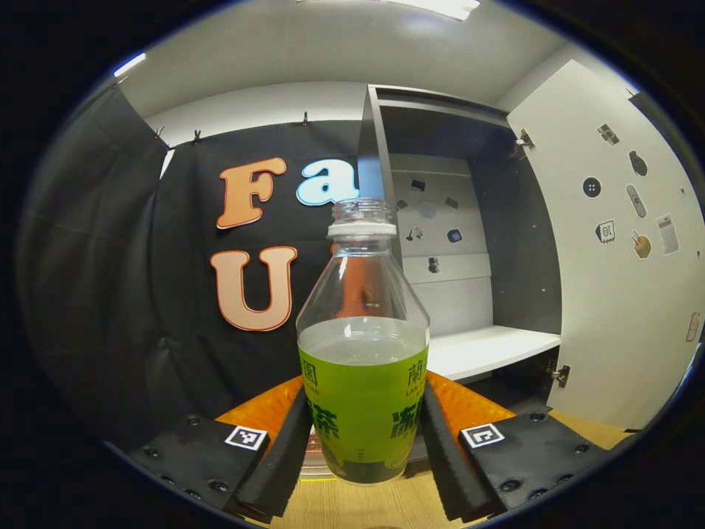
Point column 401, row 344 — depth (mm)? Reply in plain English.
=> Relative to the camera, point column 401, row 344 sits at a depth of 92 millimeters.
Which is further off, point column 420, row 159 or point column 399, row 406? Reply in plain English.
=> Measured from the camera, the farther of point column 420, row 159 and point column 399, row 406 is point column 420, row 159.
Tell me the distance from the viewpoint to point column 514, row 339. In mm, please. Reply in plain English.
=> Seen from the camera, point column 514, row 339 lies at a depth of 398 millimeters.
